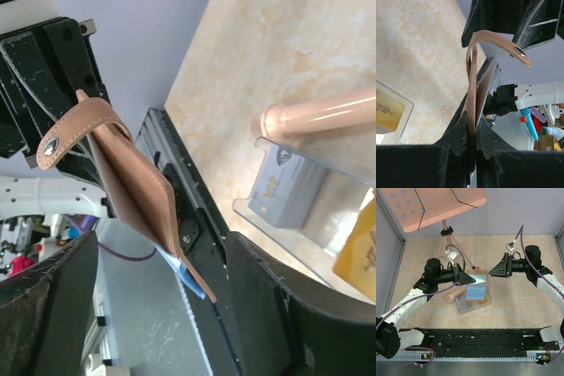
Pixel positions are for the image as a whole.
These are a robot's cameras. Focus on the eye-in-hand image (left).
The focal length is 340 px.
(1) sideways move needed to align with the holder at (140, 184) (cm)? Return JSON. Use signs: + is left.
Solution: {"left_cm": 1.1}
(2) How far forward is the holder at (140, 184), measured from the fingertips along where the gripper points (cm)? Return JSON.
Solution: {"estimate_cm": 3.3}
